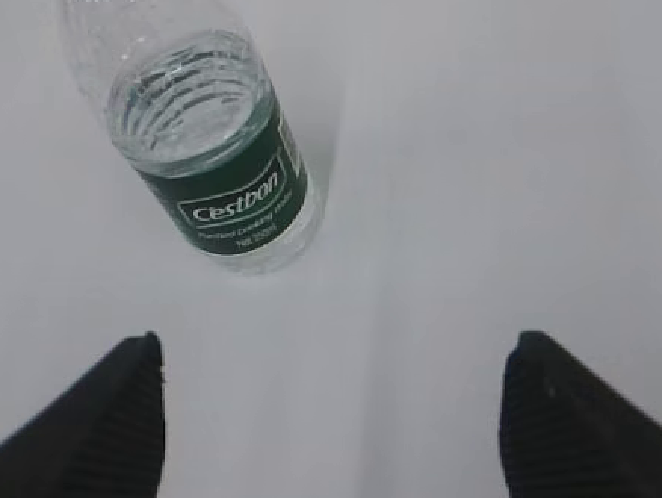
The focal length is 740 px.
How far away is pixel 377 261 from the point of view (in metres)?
0.312

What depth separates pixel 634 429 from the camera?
0.290 feet

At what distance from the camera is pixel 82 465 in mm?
87

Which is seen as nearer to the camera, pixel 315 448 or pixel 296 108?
pixel 315 448

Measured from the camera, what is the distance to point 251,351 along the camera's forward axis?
0.998 ft

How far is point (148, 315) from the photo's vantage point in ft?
1.064

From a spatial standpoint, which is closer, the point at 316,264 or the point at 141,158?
the point at 141,158

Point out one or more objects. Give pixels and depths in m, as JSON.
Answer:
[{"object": "bottle", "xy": [203, 126], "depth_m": 0.245}]

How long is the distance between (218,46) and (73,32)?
44mm

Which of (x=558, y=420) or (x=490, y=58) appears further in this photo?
(x=490, y=58)

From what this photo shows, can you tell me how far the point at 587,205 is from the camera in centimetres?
30.2

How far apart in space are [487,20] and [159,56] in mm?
198

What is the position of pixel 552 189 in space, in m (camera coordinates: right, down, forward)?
(0.092, -0.025, 0.309)

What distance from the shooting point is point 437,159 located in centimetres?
33.1

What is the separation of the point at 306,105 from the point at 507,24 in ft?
0.350

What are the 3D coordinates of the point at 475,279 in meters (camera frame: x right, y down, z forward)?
(0.058, 0.012, 0.297)

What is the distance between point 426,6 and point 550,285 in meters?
0.171

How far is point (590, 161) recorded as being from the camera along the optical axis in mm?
312
